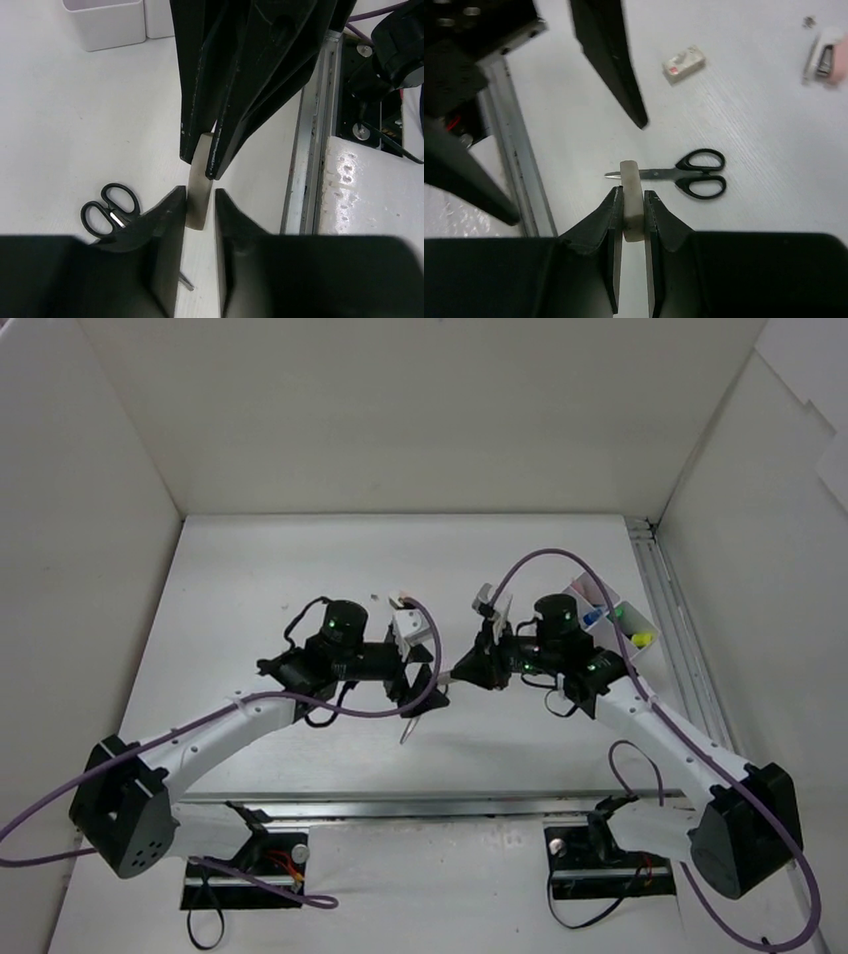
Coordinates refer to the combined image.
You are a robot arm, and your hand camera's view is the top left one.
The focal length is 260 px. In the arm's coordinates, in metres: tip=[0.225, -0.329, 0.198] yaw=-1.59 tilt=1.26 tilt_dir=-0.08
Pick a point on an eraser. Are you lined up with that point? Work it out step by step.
Eraser: pixel (197, 202)
Where the gripper would land if lowered straight down: (200, 192)
Offset right in the picture: about -0.002 m
Offset up in the picture: about -0.007 m
Picture right, in the arm's axes = (cos(yaw), sin(yaw)) = (cos(-1.59), sin(-1.59)) = (-0.019, -1.000)
Picture up, in the arm's axes = (-sin(yaw), cos(yaw)) = (1.000, -0.019)
Move = offset right * picture right + offset up * picture up = -0.002 * (-0.019, -1.000) + (-0.007) * (1.000, -0.019) = (-0.007, 0.002) m
Goal = tip + move = (0.225, -0.329) + (-0.007, 0.002) = (0.218, -0.327) m
Distance to move = sqrt((-0.007)^2 + 0.002^2) = 0.007 m
Lined up (within 0.02 m)? 0.007 < 0.02, so yes
